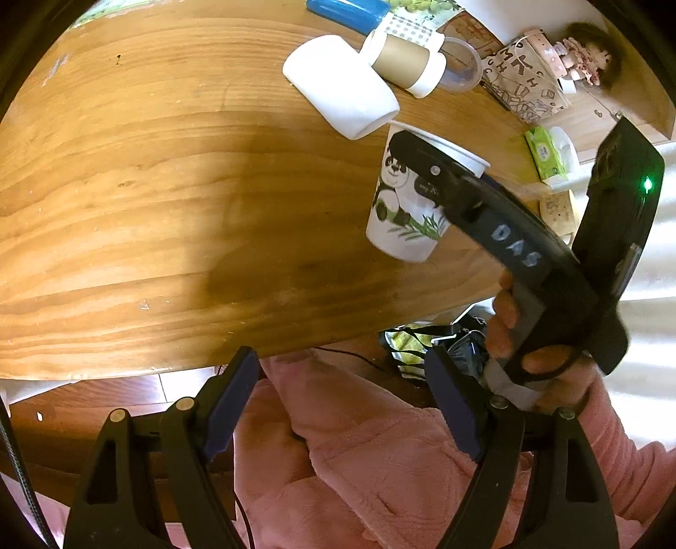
Can you measure the wooden table at pixel [169, 202] to the surface at [212, 211]?
a) 7 cm
b) 3 cm
c) 2 cm
d) 5 cm
b)
The surface at [504, 361] is how far from the surface at [226, 92]?
a) 12 cm
b) 19 cm
c) 29 cm
d) 8 cm
c)
Please tell me the depth of the wooden table at pixel [169, 202] as seen from the camera.
a) 14 cm
b) 9 cm
a)
